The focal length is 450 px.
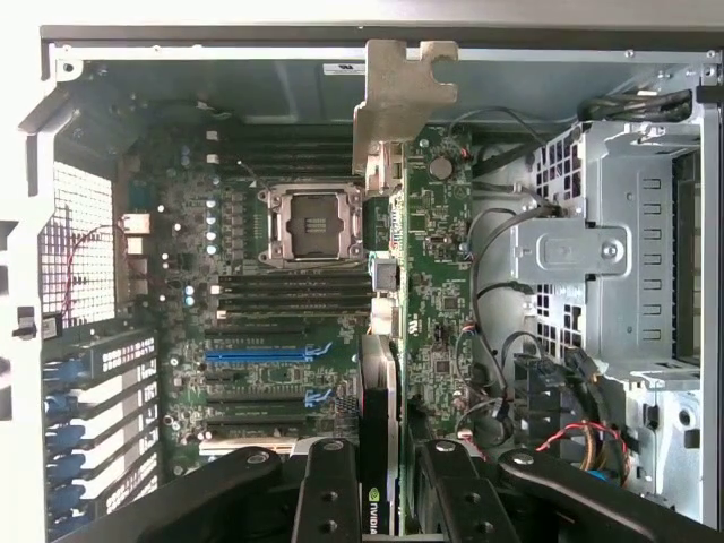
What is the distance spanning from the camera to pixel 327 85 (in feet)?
1.049

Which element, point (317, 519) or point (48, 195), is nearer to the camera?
point (317, 519)

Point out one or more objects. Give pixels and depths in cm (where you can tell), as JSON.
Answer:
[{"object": "drive cage", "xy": [610, 260], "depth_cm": 33.1}, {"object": "empty processor socket", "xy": [309, 224], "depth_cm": 40.1}, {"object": "motherboard", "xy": [273, 295], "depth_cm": 40.0}, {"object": "pale metal bracket", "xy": [399, 102]}, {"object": "gpu", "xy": [436, 260], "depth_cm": 40.7}]

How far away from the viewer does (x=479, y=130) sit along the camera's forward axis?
0.412 m

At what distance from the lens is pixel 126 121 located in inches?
12.93

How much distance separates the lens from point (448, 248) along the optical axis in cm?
40.7

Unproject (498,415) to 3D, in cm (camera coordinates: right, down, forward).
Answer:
(11.4, 11.6, 36.9)

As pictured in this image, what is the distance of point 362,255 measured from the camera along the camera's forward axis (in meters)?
0.403

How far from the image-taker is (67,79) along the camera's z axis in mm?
251

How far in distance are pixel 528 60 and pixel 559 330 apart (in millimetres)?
219

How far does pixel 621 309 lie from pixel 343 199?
241 millimetres

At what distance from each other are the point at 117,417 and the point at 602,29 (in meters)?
0.414

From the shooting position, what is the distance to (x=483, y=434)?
1.338ft

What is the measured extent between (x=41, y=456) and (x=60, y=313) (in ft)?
0.275

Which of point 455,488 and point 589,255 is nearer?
point 455,488

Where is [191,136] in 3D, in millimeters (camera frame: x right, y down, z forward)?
(-151, -125, 395)

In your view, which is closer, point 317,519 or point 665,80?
point 317,519

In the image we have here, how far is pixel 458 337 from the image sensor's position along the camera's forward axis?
1.288 ft
